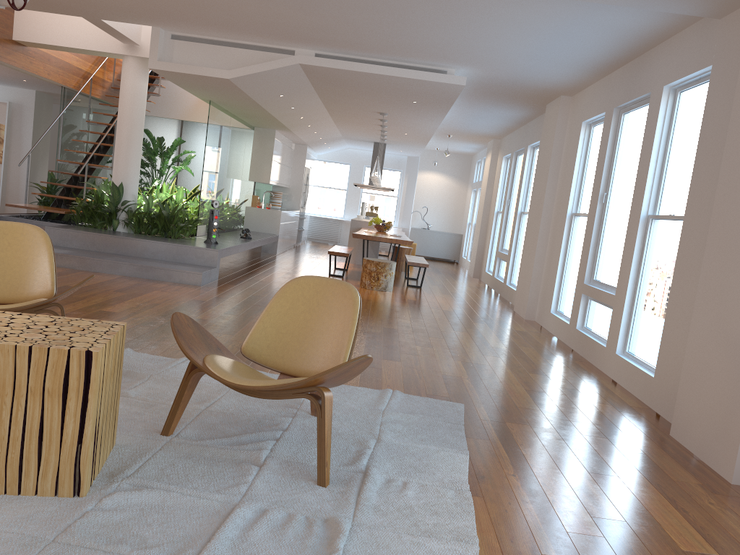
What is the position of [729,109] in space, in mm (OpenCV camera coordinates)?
(2198, -1027, 3919)

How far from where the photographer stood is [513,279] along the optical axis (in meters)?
9.78

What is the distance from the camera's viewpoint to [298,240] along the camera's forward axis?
577 inches

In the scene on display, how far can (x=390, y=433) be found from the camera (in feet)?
10.6

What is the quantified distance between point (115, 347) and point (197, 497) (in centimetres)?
64

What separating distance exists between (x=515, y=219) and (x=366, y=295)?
306 cm

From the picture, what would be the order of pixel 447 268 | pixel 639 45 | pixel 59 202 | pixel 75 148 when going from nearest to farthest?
pixel 639 45 < pixel 59 202 < pixel 75 148 < pixel 447 268

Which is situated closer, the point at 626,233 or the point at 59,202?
the point at 626,233

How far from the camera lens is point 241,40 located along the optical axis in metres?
6.95

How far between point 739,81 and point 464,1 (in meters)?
2.02

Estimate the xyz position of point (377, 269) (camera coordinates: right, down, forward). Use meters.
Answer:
(0.10, -0.11, 8.65)

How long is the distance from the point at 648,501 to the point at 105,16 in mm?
6714

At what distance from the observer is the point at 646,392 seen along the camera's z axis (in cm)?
453

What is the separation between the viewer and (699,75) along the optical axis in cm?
448

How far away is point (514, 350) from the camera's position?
5838 mm

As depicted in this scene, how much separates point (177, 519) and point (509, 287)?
802 cm

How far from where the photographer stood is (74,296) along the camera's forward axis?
558 centimetres

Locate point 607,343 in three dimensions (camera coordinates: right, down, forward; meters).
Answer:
(2.00, 0.56, 5.39)

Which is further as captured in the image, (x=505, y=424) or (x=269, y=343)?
(x=505, y=424)

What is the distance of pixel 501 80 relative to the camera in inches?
284

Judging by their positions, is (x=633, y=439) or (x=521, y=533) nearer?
(x=521, y=533)

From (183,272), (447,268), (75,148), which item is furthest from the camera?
(447,268)

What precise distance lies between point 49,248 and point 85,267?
135 inches
